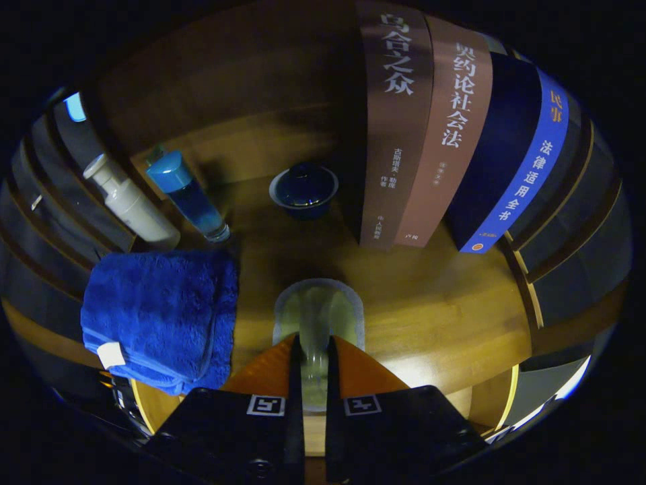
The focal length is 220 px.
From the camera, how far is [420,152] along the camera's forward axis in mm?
119

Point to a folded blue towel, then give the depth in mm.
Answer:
[163,316], 137 mm

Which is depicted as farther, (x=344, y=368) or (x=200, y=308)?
(x=200, y=308)

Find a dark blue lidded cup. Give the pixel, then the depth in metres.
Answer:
(304, 188), 0.222 metres

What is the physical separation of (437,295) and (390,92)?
20.2 centimetres

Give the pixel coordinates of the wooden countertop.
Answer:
(452, 323)

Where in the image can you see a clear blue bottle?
(188,195)

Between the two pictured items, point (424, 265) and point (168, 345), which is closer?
point (168, 345)

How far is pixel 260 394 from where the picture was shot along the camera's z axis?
6.4 cm

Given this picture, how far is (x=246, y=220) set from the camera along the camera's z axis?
0.273 meters

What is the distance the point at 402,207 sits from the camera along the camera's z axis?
170 millimetres

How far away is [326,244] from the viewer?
242 millimetres

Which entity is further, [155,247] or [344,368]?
[155,247]

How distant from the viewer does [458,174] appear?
0.432 feet

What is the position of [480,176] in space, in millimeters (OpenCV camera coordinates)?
(149, -73, 161)

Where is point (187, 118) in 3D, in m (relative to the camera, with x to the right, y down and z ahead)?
(-0.171, -0.186, 0.198)

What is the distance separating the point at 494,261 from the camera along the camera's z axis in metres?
0.206

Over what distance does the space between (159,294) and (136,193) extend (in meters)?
0.144

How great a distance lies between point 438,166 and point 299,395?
0.168m

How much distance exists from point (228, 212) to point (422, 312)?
10.96 inches

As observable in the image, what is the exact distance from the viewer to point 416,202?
6.51 inches

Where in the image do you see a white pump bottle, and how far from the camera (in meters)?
[132,205], 0.178 meters
